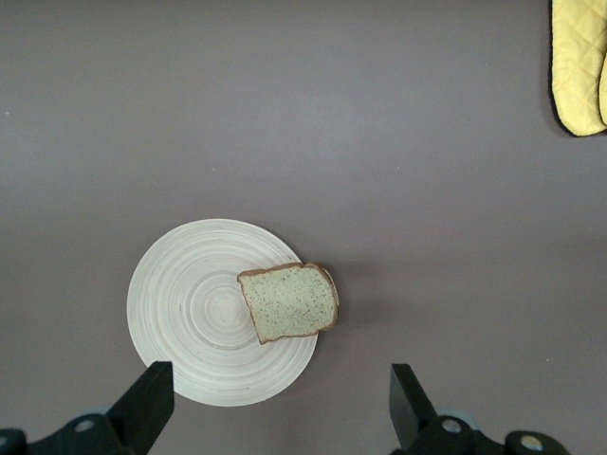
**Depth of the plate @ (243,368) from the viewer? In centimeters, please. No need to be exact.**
About 60 centimeters.

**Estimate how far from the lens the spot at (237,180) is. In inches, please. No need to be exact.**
About 22 inches.

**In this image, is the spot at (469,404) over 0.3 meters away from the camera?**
yes

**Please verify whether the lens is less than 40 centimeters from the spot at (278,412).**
no

